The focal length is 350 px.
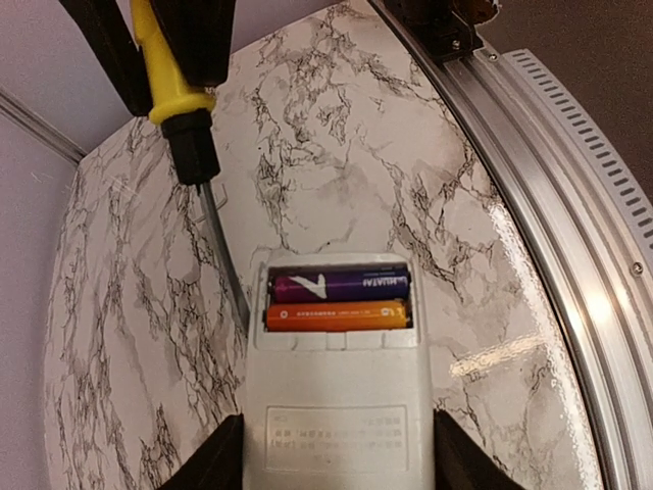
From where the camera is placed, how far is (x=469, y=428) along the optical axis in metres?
0.216

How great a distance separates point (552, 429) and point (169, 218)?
46.4 centimetres

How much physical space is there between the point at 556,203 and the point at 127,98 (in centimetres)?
30.2

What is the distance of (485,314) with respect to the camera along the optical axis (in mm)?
243

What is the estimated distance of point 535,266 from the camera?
0.241 m

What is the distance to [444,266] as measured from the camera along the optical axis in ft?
0.882

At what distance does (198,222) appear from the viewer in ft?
1.279

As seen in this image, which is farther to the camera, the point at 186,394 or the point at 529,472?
the point at 186,394

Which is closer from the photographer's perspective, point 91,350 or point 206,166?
point 206,166

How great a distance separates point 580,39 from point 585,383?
0.395 meters

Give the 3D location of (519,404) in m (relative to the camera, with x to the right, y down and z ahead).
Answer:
(0.136, 0.110, 0.209)

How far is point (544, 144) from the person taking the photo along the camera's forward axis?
0.272 m

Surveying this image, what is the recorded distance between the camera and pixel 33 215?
1.683 ft

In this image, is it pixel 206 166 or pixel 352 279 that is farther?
pixel 352 279

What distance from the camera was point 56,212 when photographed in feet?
1.873

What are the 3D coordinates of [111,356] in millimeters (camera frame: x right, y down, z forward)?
(-284, 134, 367)

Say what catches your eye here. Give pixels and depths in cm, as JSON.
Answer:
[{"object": "screwdriver", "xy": [189, 143], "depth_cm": 8.1}, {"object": "metal rail", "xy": [551, 204], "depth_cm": 25.2}, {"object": "purple battery", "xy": [339, 285], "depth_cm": 10.7}, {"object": "orange battery", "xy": [339, 315], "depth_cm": 10.2}]

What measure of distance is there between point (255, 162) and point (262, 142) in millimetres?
31
